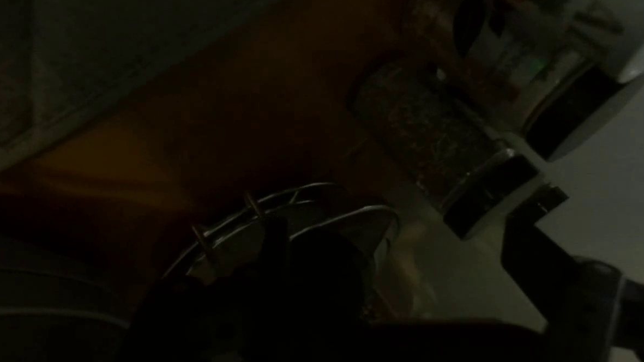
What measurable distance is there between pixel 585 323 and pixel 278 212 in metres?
0.152

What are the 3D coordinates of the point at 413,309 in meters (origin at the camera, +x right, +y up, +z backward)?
(0.069, -0.098, -0.305)

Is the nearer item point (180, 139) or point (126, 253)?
point (180, 139)

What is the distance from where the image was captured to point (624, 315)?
113 millimetres

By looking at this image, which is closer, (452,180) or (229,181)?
(452,180)

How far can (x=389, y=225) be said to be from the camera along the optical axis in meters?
0.232

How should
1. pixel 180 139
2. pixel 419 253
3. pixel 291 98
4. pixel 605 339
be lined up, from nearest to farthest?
pixel 605 339 → pixel 180 139 → pixel 291 98 → pixel 419 253

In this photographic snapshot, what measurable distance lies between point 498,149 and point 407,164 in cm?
4.0

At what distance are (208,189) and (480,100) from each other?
0.439 feet

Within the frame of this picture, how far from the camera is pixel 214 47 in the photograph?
140mm

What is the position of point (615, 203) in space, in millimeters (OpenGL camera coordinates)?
(221, -17, -301)

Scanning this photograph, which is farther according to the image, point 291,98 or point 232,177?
point 232,177

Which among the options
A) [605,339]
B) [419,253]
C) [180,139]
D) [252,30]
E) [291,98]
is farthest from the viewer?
[419,253]

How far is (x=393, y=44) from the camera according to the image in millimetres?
199

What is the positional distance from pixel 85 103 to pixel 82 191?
0.165ft

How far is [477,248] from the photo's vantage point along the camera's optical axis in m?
0.311

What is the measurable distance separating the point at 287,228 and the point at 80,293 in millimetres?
77

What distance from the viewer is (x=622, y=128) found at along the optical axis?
315 mm

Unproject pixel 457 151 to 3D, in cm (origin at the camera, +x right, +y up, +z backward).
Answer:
(5.8, 1.3, -17.1)

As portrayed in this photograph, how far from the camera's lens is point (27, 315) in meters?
0.121

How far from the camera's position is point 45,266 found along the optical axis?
0.136 meters

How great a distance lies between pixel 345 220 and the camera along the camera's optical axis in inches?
7.71

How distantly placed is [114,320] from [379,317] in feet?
0.563
